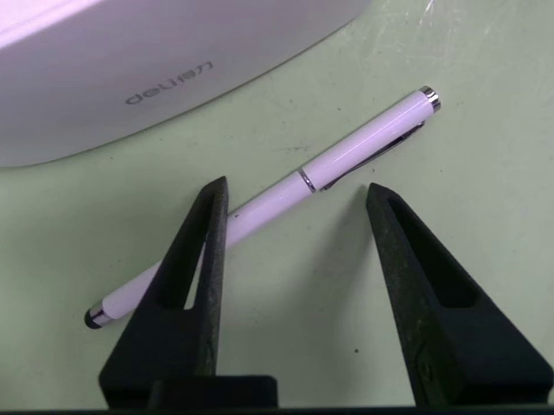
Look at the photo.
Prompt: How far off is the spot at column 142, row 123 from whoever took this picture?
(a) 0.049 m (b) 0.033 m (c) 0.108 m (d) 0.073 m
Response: c

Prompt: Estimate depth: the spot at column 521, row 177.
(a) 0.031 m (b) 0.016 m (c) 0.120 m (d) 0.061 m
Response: c

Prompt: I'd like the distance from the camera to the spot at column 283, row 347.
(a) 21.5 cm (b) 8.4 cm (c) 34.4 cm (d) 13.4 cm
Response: d

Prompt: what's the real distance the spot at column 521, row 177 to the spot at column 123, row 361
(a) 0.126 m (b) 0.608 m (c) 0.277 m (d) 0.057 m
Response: a

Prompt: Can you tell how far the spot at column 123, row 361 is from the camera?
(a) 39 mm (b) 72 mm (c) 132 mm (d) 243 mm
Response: b

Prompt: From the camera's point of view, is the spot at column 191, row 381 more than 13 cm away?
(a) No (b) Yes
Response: a

